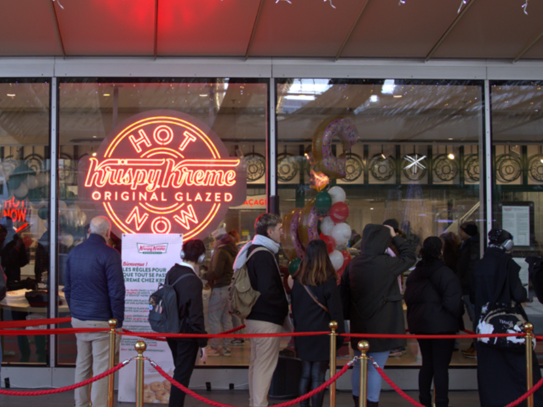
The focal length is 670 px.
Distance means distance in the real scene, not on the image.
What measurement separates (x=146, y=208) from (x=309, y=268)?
2545 mm

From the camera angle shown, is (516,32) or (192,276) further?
(516,32)

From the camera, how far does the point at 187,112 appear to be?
8108mm

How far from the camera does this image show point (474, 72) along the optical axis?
28.5 ft

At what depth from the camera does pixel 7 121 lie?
7.84 meters

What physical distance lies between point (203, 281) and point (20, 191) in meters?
2.44

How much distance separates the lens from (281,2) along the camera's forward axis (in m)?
7.23

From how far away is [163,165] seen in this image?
803 centimetres

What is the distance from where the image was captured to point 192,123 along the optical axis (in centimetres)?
809

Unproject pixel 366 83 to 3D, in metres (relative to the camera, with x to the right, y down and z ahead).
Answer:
(1.14, -1.46, 8.53)

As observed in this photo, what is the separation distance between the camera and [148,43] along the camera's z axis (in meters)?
7.70

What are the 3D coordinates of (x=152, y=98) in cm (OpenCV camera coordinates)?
(-145, -127, 808)

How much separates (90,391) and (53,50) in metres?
4.02

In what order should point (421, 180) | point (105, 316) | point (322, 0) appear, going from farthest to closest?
point (421, 180)
point (322, 0)
point (105, 316)

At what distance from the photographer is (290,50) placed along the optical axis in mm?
8109

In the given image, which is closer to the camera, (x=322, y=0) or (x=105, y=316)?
(x=105, y=316)

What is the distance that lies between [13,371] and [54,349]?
560 millimetres

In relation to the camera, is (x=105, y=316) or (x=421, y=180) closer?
(x=105, y=316)

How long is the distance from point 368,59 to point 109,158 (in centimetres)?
338

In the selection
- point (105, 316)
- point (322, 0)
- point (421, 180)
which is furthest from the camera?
point (421, 180)

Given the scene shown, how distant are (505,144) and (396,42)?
6.32ft

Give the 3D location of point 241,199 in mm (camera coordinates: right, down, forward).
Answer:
(-366, -40, 8074)

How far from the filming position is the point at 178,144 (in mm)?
8065
